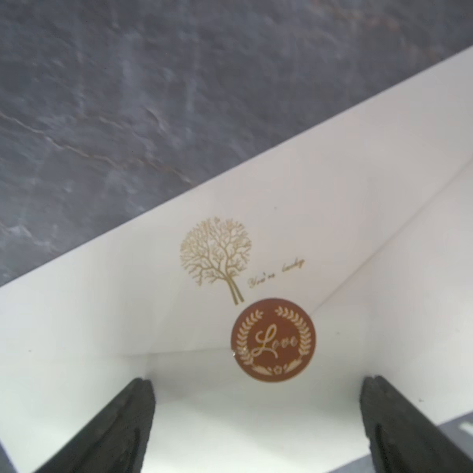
How much more must the gripper move forward for its fingers to be level with the white envelope located at x=290, y=213, in cm? Just the number.

1.9

If the jaws kept going straight ahead, would they pass within 2.3 cm of the white envelope located at x=290, y=213? (yes/no)

no

